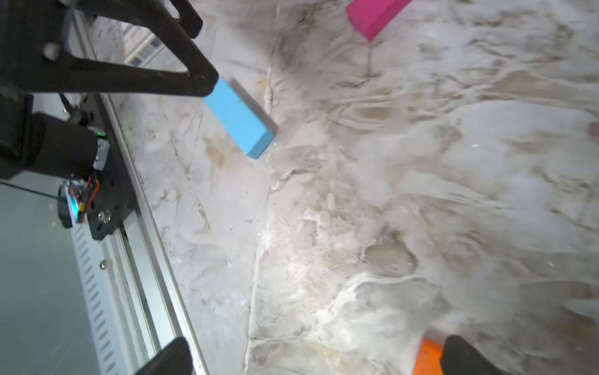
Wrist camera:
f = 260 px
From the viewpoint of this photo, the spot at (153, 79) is 138 mm away.
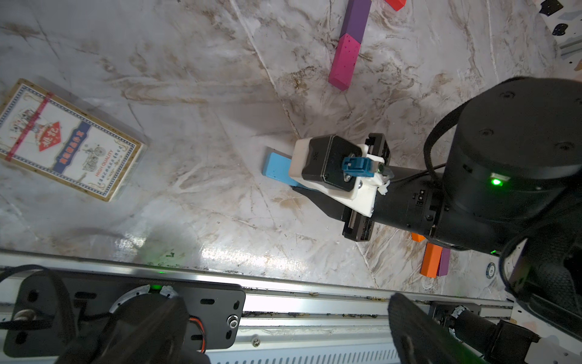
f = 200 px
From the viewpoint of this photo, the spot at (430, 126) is 383 mm away.
